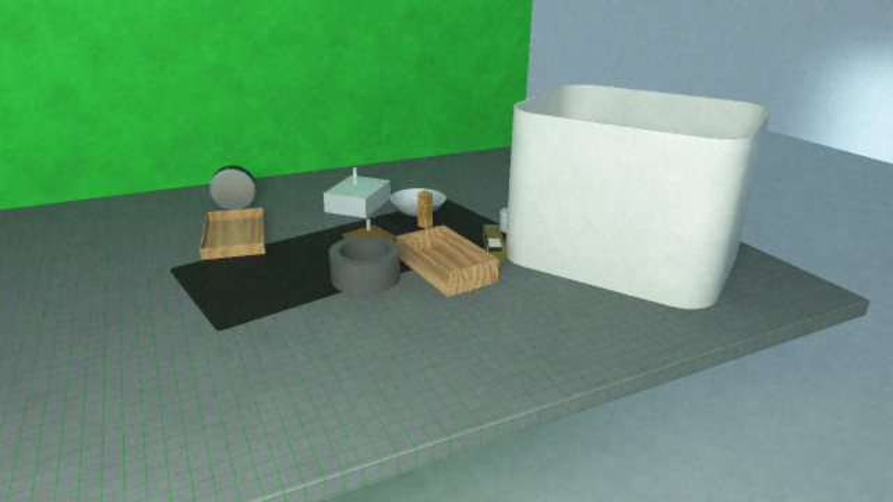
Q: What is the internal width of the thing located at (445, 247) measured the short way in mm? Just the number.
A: 83
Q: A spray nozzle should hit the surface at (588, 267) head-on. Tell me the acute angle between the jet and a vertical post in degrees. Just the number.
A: 90
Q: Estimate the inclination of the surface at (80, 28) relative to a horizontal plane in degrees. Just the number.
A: 90
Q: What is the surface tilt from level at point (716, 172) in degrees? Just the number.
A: 90
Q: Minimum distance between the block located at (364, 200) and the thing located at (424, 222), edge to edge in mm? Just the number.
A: 109
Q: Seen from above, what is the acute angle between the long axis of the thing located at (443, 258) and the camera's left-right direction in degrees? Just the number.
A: 58
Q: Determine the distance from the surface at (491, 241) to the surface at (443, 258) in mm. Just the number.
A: 85
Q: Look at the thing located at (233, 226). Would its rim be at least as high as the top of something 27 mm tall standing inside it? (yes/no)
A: No
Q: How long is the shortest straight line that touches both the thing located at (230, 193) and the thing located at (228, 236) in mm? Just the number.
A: 43
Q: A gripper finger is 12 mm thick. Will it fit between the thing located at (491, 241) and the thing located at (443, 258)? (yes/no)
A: Yes
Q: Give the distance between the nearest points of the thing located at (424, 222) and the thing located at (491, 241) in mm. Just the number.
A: 105
